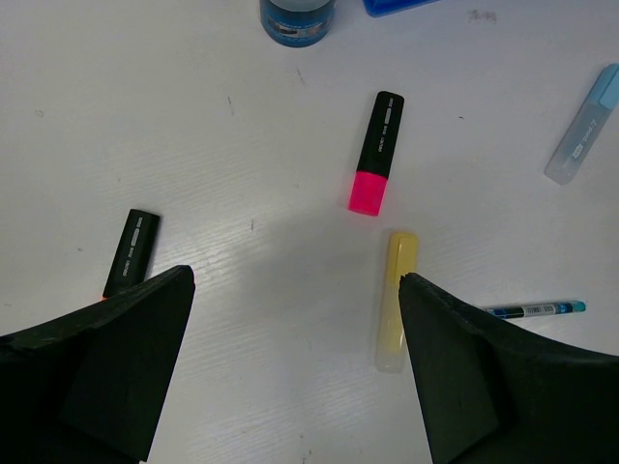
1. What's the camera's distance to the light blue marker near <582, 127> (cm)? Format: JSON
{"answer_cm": 33.4}
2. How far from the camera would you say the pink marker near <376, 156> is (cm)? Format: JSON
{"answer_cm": 31.3}
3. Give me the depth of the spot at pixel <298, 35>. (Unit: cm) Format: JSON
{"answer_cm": 30.4}
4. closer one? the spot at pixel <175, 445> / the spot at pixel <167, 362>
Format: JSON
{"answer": "spot at pixel <167, 362>"}
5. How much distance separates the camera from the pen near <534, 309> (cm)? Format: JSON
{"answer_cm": 33.1}
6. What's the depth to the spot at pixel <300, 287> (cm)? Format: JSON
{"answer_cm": 32.0}
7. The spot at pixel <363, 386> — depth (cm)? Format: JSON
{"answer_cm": 32.3}
